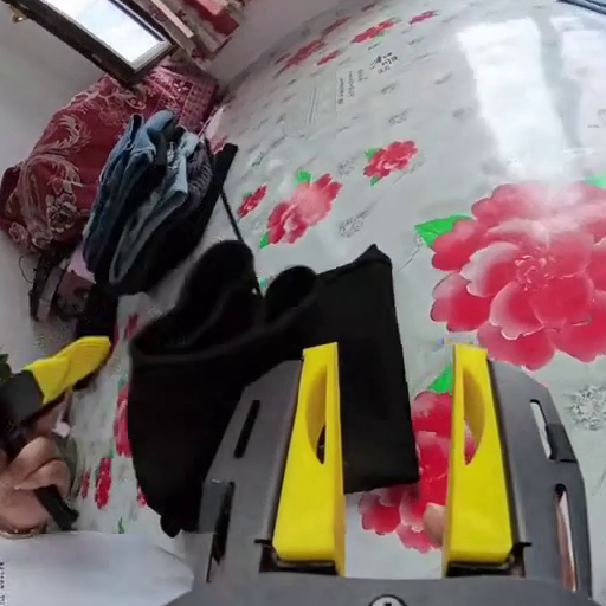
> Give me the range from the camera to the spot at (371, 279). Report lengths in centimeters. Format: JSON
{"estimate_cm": 34.8}
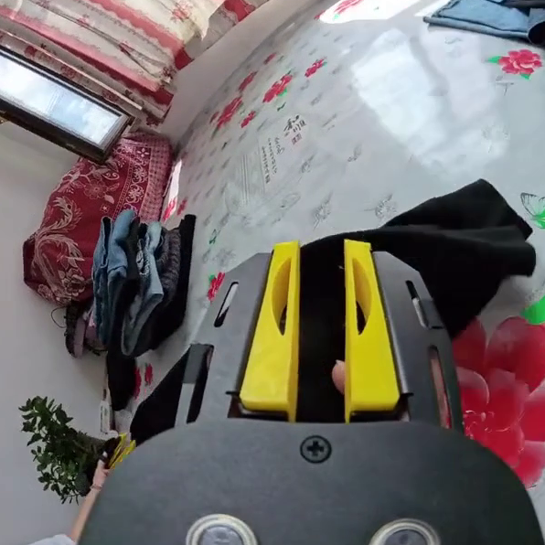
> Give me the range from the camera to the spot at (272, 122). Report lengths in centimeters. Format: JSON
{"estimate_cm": 70.4}
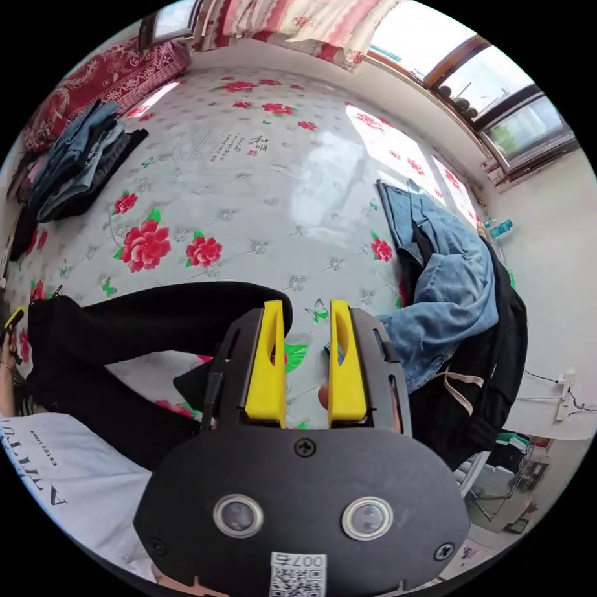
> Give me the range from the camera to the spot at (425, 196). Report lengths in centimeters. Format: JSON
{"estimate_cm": 61.5}
